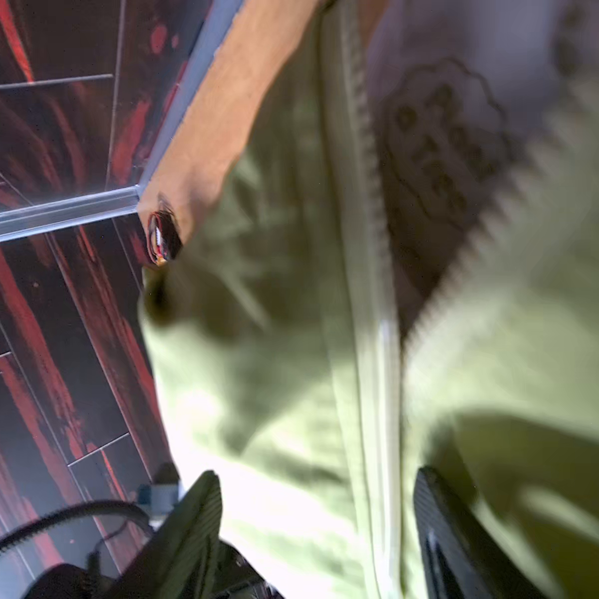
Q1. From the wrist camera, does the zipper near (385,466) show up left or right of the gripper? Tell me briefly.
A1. Measured against the claw, the zipper near (385,466) lies right.

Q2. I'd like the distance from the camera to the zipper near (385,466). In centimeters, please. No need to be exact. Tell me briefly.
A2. The distance between the lens and the zipper near (385,466) is 10 cm.

